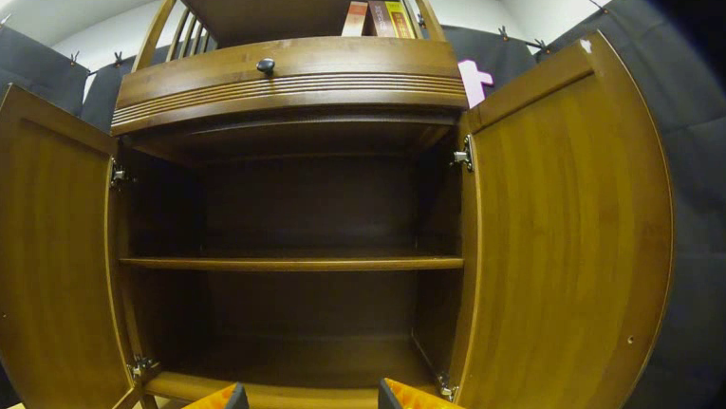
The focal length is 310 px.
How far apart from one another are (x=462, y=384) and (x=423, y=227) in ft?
1.375

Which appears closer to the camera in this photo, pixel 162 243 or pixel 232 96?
pixel 232 96

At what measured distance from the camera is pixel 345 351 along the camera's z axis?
670 mm

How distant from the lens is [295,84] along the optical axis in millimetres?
410

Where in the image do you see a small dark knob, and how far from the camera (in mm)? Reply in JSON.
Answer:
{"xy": [265, 67], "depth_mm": 389}

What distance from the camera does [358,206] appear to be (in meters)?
0.807

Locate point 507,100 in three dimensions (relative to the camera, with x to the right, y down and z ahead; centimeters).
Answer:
(16.9, -13.7, 30.2)

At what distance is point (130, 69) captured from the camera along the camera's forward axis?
97.9 cm

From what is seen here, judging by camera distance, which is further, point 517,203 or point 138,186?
point 138,186

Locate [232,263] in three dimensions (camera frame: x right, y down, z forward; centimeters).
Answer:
(-17.7, 9.0, 38.2)

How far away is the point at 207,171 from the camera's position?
2.565ft

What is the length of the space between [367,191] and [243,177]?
34.3 cm

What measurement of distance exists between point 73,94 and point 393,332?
66.99 inches

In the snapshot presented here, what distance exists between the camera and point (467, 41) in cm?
107.3

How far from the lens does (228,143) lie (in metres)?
0.569

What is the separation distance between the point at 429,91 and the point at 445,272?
1.141 feet

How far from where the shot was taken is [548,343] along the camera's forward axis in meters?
0.220

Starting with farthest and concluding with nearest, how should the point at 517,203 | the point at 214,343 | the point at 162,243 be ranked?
the point at 214,343, the point at 162,243, the point at 517,203
